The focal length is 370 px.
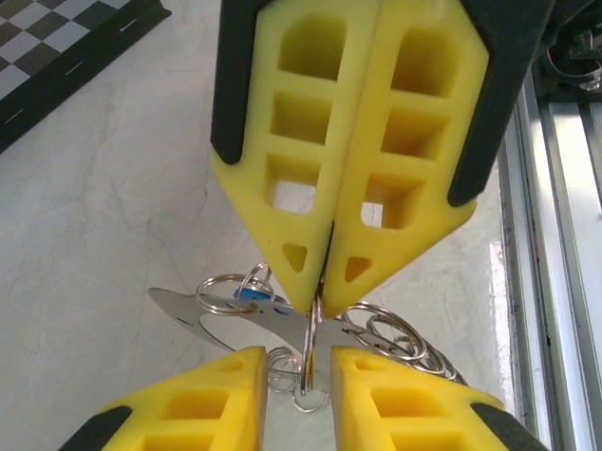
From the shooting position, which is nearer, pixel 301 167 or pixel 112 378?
pixel 301 167

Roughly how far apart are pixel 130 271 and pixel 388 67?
11.25 inches

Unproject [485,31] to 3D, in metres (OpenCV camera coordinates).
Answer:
(0.030, -0.031, 0.060)

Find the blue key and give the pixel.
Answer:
(246, 294)

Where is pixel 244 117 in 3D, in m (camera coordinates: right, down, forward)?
(-0.010, -0.019, 0.067)

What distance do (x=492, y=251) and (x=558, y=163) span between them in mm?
93

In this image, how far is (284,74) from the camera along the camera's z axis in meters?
0.064

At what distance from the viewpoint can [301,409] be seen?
23.2cm

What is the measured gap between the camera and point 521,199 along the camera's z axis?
27.9 centimetres

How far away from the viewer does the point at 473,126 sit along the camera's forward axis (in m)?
0.065

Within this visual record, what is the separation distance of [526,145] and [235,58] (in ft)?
0.998

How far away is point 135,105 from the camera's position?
1.270 ft

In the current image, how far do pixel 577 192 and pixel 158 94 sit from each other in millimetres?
389

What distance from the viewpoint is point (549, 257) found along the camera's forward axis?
0.255 m

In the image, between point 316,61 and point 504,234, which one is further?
point 504,234

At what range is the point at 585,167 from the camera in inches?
11.06

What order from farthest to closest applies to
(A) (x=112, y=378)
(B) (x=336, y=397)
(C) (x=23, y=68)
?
(C) (x=23, y=68), (A) (x=112, y=378), (B) (x=336, y=397)

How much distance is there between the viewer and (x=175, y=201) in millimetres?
322
